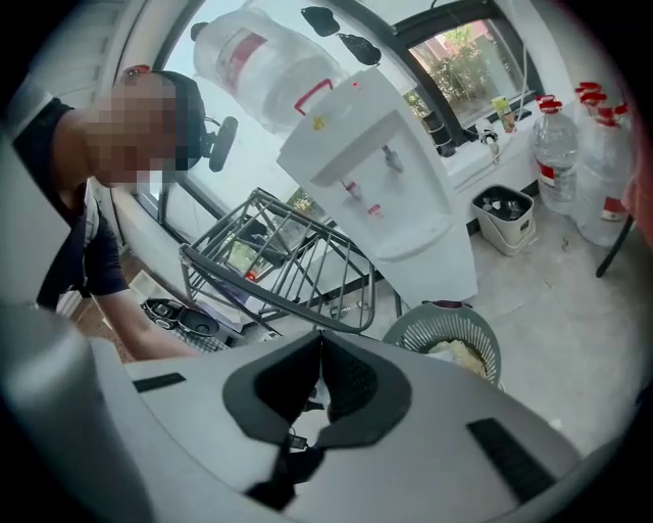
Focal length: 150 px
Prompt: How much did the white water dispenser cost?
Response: The photo can't show what the water dispenser cost, so I can't tell.

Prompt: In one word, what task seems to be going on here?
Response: unclear

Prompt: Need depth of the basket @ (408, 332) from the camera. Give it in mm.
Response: 452mm.

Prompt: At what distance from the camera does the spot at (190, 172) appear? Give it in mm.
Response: 1040mm.

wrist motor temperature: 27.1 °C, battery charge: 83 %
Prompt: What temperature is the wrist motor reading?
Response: 27.1 °C

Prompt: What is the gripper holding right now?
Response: nothing that can be seen

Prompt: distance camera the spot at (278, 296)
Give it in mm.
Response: 437mm.

